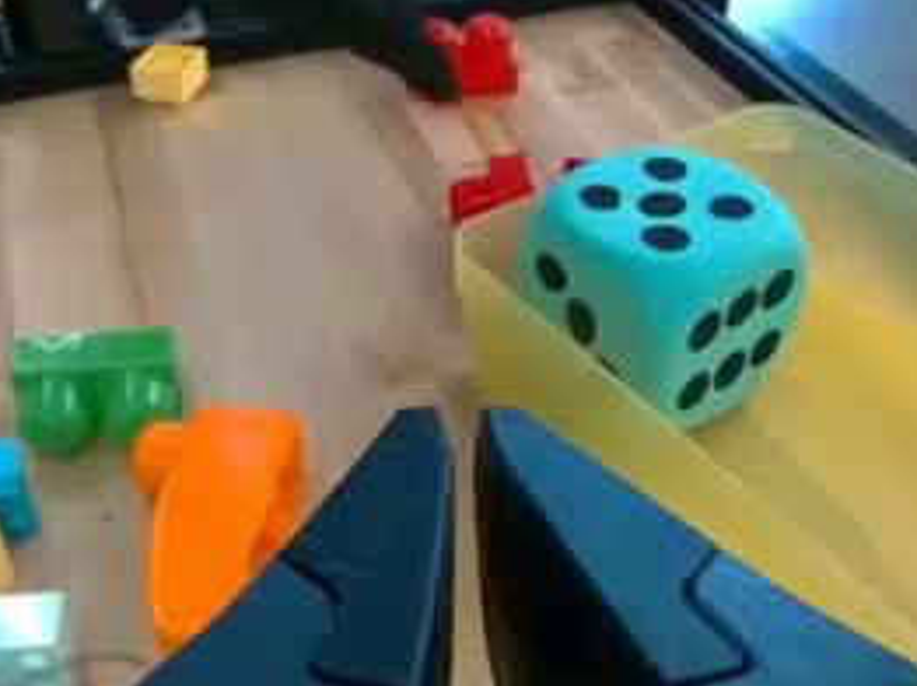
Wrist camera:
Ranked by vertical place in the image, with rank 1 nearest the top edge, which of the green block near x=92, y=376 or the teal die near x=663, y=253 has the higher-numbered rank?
the green block
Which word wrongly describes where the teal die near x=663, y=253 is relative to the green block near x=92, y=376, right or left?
left
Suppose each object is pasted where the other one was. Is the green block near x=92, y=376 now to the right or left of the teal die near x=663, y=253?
right
